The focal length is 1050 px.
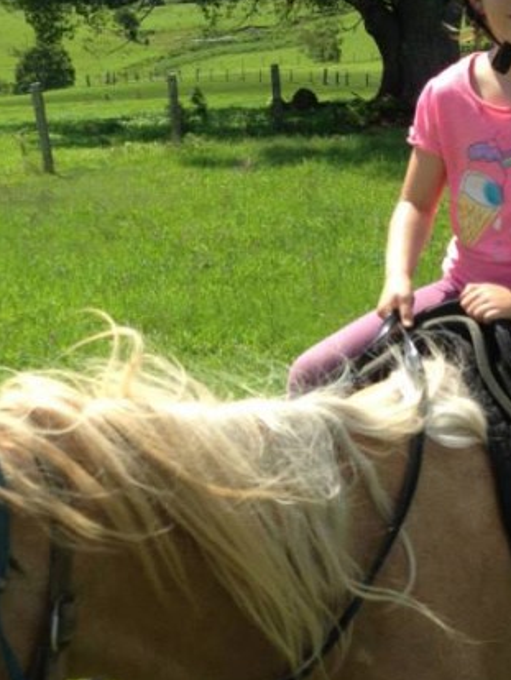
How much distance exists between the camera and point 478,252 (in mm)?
2815

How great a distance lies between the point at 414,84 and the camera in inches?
936

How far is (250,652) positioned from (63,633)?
453 mm

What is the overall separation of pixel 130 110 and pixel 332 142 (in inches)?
503

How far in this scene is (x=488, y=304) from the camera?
2.53 meters

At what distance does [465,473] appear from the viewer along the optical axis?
234 centimetres

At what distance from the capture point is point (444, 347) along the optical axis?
2630mm

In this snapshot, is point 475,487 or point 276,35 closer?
point 475,487

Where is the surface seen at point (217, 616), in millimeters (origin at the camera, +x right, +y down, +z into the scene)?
(-70, 523, 1938)

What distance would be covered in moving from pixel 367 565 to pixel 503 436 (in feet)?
1.61

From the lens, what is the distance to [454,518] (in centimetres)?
227

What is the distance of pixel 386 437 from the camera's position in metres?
2.26

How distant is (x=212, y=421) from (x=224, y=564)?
267 millimetres

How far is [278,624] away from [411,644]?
353 mm

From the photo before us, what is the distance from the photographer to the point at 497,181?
2736 millimetres

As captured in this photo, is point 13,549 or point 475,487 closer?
point 13,549

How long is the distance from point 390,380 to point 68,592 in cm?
105

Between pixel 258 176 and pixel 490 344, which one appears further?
pixel 258 176

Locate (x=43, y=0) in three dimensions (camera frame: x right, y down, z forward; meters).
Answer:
(-4.95, -7.80, 24.98)

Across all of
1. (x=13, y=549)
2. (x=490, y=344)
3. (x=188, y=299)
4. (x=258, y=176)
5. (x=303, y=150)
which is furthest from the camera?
(x=303, y=150)

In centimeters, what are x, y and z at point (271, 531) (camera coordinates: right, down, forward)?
(3, 35, 192)

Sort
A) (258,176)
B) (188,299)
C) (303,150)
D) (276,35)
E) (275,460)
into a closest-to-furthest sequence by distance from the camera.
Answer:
(275,460), (188,299), (258,176), (303,150), (276,35)

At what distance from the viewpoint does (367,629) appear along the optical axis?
2105 mm
